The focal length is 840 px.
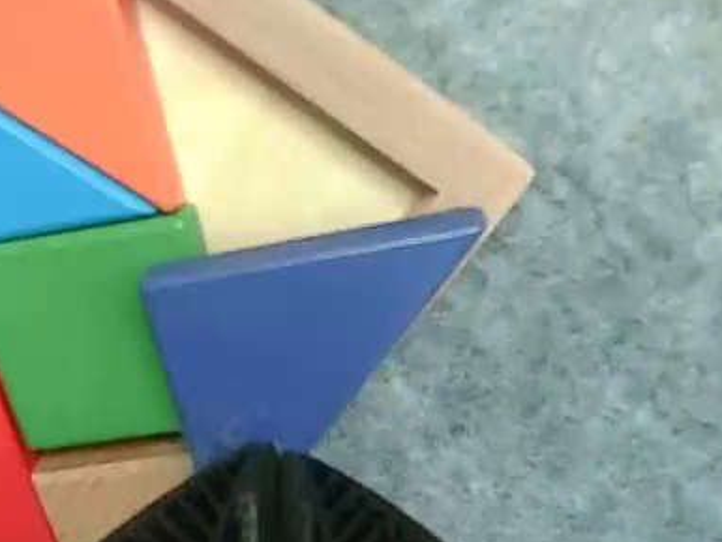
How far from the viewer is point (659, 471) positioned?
145mm

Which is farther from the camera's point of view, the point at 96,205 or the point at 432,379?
the point at 432,379

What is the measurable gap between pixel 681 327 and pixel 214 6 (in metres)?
0.086

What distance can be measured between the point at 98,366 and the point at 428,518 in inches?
2.51

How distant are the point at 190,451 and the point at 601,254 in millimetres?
71

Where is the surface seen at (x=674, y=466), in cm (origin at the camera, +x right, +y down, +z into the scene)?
(5.3, 3.3, 14.5)

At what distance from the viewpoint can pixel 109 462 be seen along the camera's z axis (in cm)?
13.5

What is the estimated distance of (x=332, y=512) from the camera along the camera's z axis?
0.359ft

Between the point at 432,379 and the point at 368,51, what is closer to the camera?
the point at 368,51

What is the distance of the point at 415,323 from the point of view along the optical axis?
0.447 ft

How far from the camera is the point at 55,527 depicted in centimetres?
14.0

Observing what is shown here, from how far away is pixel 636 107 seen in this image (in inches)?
4.90

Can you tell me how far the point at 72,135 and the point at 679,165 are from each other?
0.286 feet

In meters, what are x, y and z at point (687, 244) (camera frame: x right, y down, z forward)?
(0.050, -0.004, 0.131)

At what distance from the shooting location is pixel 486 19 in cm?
12.1

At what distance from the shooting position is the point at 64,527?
14.0cm
